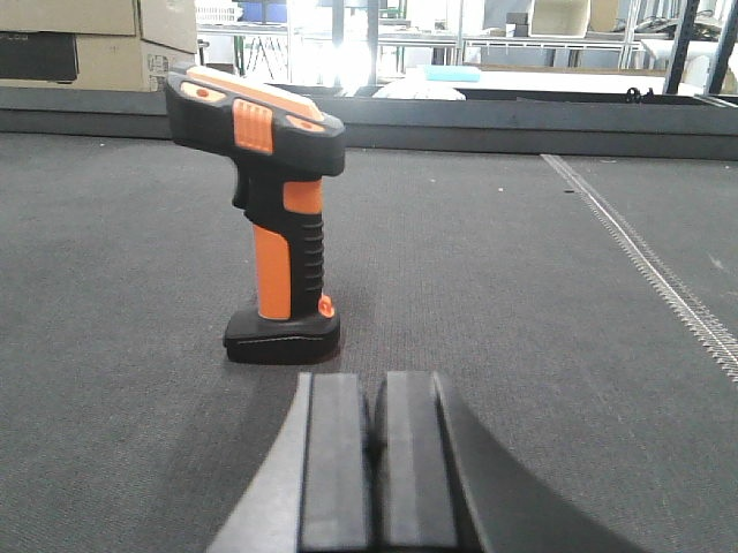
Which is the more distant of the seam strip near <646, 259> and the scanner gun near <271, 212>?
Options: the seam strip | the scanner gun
the seam strip

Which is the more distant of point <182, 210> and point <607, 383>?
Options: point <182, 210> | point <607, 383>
point <182, 210>

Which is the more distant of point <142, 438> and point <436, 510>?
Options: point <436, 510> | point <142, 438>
point <142, 438>

